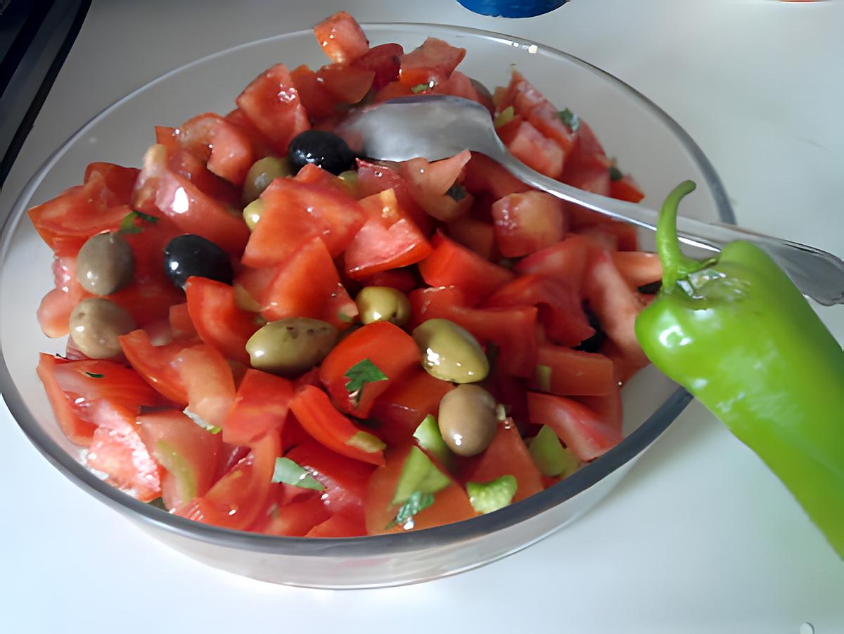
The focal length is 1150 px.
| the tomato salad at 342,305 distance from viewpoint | 34 cm |
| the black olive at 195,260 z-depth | 34 cm |
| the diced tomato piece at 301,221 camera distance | 34 cm |
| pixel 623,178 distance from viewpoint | 40 cm |
